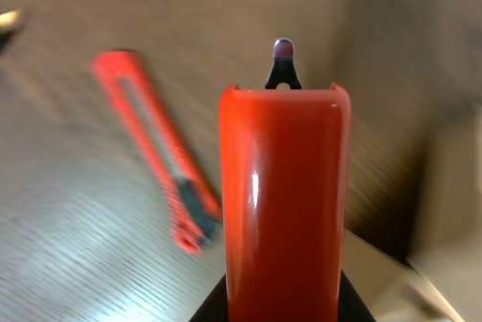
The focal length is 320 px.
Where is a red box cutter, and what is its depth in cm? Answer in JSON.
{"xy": [119, 73], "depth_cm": 21.0}
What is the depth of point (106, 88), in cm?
21.4
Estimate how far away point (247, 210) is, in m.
0.057
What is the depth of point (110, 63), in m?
0.208
